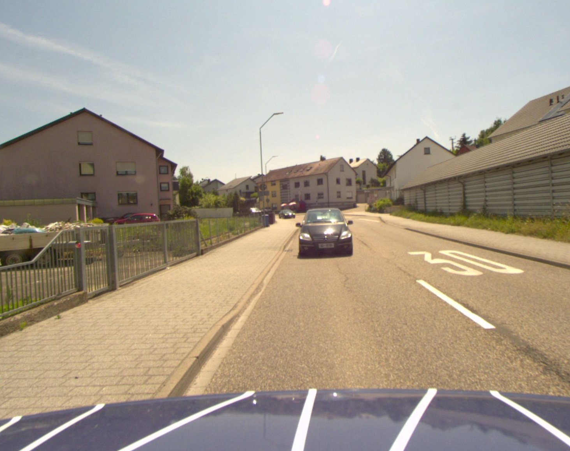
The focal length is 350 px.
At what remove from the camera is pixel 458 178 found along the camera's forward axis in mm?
20737

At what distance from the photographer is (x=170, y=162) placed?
4041 cm

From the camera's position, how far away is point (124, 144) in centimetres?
3517

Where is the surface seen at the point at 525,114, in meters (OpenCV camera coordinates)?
(26.41, -12.06, 36.20)

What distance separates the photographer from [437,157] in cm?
4568

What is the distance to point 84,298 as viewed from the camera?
6.39m

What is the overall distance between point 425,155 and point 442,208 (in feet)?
77.2

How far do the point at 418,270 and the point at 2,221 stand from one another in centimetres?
2651

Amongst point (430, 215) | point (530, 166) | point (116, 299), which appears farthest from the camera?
point (430, 215)

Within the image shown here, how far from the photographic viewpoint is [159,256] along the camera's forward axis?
31.2 feet

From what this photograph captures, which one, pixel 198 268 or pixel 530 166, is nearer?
pixel 198 268

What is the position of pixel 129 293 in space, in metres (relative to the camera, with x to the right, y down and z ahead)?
(-3.09, 1.37, 7.49)

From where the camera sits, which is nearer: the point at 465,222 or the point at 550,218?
the point at 550,218

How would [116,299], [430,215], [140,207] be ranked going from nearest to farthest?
[116,299], [430,215], [140,207]

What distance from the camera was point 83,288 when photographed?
20.9 feet

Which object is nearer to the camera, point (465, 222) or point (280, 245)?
point (280, 245)

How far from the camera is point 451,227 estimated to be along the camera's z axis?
18.1 metres

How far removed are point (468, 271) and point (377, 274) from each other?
2.09 m

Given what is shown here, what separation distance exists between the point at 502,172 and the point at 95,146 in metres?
33.8

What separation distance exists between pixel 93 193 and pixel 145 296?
31.8 meters

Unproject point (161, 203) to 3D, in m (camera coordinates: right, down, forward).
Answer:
(-13.44, -2.53, 40.55)

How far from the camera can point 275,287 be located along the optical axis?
7850mm

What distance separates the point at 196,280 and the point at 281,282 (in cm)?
202
